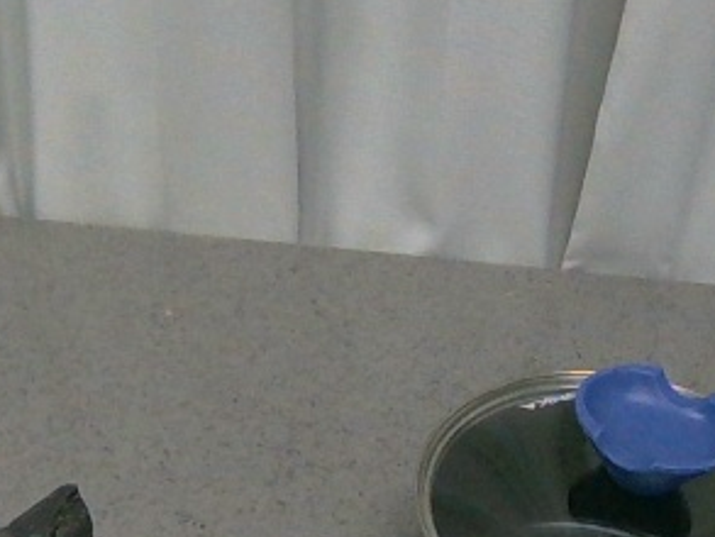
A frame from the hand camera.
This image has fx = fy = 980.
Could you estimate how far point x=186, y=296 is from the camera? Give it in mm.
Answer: 668 mm.
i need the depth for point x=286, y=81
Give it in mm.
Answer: 675 mm.
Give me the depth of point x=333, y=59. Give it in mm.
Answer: 678 mm.
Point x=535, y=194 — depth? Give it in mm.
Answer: 687 mm.
